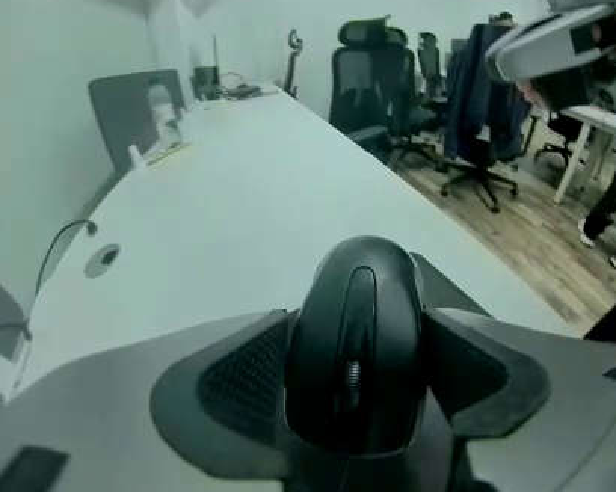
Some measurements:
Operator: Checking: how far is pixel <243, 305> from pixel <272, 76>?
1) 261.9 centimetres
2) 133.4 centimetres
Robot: 1
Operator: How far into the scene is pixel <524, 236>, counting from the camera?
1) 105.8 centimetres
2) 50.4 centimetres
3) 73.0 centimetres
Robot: 1
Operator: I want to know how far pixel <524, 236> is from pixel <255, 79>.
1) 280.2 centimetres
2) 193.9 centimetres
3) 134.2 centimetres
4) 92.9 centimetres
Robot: 1
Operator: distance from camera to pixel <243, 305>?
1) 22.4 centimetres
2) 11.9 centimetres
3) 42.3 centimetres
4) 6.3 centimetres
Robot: 1
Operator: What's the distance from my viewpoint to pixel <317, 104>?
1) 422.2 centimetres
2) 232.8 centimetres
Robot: 2
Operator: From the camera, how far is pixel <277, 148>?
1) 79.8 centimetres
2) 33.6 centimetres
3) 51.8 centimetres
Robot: 3
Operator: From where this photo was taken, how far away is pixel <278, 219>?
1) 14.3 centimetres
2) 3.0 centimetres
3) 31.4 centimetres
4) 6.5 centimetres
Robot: 3
